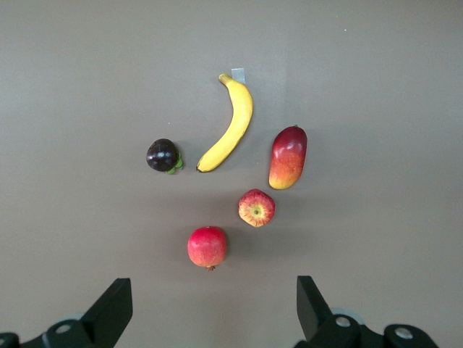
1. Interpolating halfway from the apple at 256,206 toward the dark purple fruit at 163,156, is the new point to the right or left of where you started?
Left.
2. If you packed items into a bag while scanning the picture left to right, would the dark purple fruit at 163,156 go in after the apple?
No.
